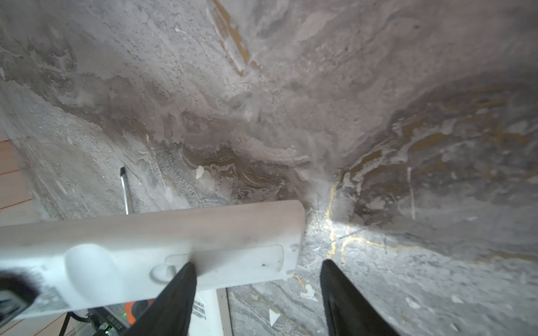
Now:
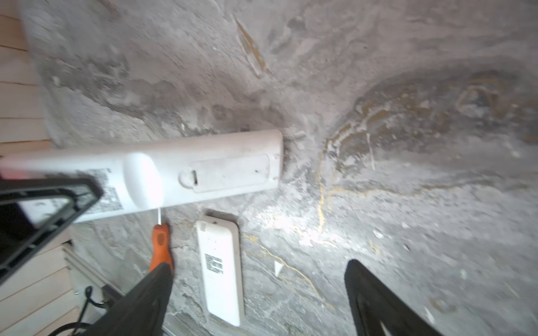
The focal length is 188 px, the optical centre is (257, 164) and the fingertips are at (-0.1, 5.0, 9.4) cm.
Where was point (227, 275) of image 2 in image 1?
[210, 321]
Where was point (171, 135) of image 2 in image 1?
[135, 148]
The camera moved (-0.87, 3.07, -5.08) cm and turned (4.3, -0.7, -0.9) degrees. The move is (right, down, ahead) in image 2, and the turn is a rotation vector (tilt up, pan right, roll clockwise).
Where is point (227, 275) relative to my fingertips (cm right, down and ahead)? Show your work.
Match in image 1: (210, 321)
Lens distortion: small
With the camera's turn undone = (210, 321) rotated by (-4.3, 0.7, 0.9) degrees = (207, 345)
Disparity in y = 345 - 275 = 70 px
Pixels from centre = 345 - 164 = 181 px
Depth = (focal length * move down - pixels from centre * move ahead) / disparity = (188 * 3.07 - 181 * (-5.08)) / 70 = (577.16 - (-919.48)) / 70 = 1496.64 / 70 = 21.4 cm
Right of the camera ~ -3.4 cm
Down from the camera ~ 11.8 cm
From the fingertips = (right, down, depth) - fingertips = (-3.4, 11.8, 21.4) - (-0.1, 5.0, 9.4) = (-3.3, 6.8, 12.0) cm
Would the fingertips close on that exact spot? no
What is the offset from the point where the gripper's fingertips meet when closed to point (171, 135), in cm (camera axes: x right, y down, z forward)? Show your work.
Match in image 1: (135, 148)
Lens distortion: small
With the camera's turn undone = (135, 148) rotated by (-4.3, 0.7, 0.9) degrees = (139, 160)
Disparity in x = 139 - 171 = -32 px
Pixels from centre = 139 - 257 = -118 px
Depth = (focal length * move right - pixels from centre * move ahead) / disparity = (188 * (-0.87) - (-118) * (-5.08)) / (-32) = (-163.56 - 599.44) / (-32) = -763 / (-32) = 23.8 cm
Right of the camera ~ -10.8 cm
Down from the camera ~ -3.4 cm
From the fingertips = (right, down, depth) - fingertips = (-10.8, -3.4, 23.8) - (-0.1, 5.0, 9.4) = (-10.7, -8.4, 14.4) cm
Would the fingertips close on that exact spot? no
